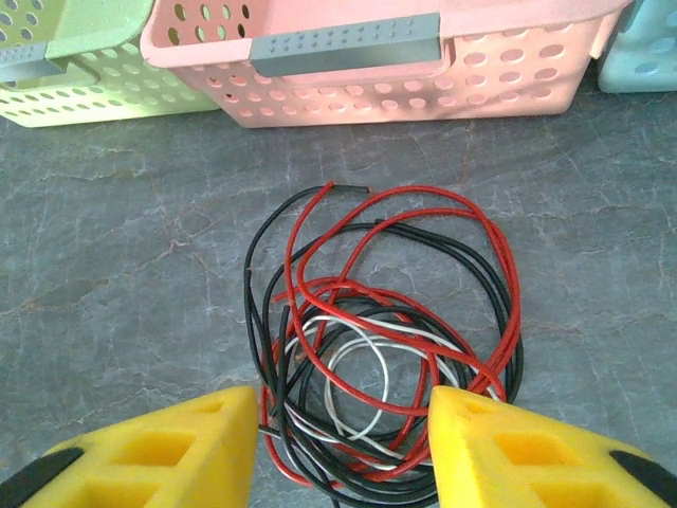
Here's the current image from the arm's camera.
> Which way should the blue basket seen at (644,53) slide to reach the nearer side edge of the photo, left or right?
right
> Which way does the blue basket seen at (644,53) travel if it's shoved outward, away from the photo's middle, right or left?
right
